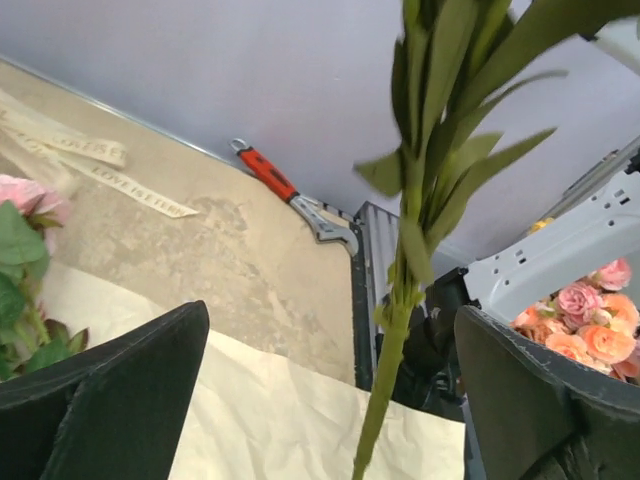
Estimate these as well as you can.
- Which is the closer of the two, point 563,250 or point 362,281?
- Point 563,250.
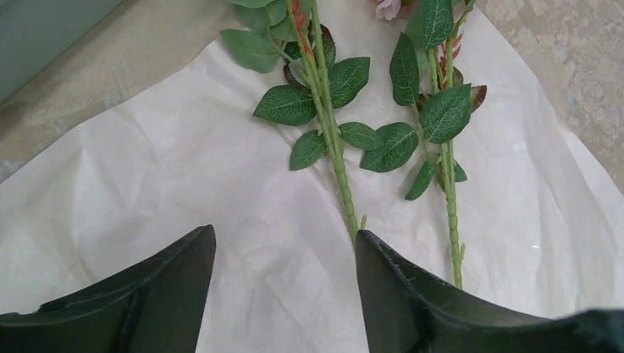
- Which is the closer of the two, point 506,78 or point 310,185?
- Point 310,185.
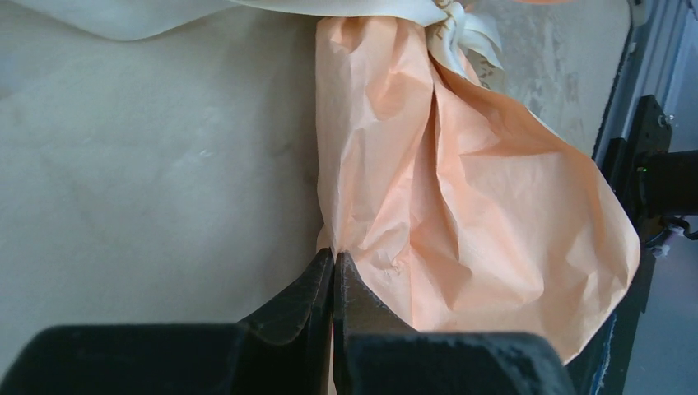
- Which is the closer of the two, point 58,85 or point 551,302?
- Point 58,85.
